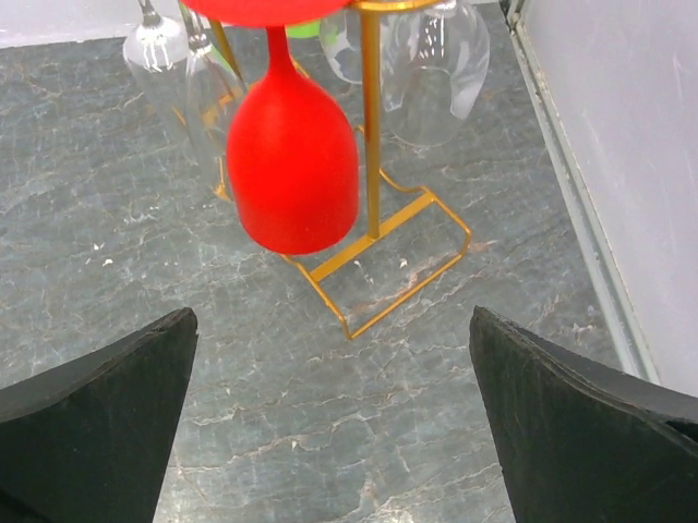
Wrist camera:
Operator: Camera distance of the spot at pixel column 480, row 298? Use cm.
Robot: Approximately 47.2 cm.
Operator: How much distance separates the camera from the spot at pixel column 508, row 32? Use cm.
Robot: Approximately 62.6 cm.
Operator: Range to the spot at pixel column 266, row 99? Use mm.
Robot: Approximately 229 mm.
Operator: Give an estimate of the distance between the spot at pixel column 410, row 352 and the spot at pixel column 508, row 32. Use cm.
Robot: Approximately 45.4 cm.
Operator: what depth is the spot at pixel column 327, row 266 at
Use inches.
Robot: Approximately 17.2 in.
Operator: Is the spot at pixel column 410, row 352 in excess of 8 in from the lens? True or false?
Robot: True.
